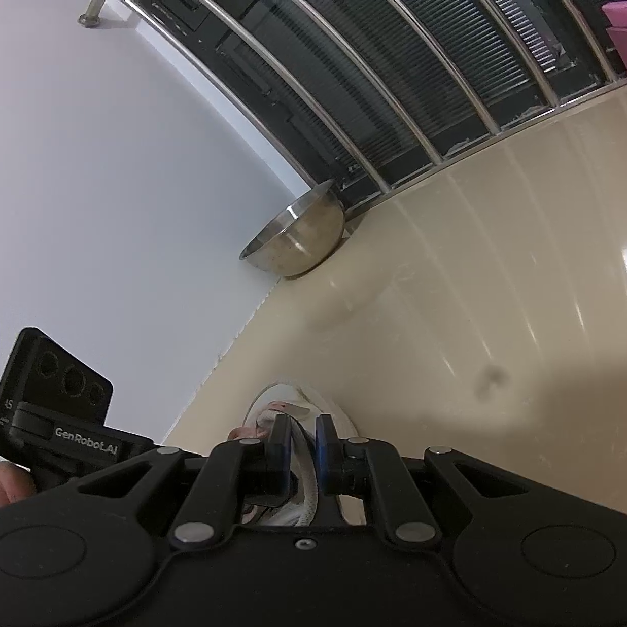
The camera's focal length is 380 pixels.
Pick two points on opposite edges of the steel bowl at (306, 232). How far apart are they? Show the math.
Actual size ≈ 19.1 cm
Opposite edges: (261, 269), (340, 205)
Apparent size = √((340 - 261)² + (269 - 205)²) = 102 px
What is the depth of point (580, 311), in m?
0.186
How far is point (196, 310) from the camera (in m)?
0.663
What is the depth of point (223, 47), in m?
0.636
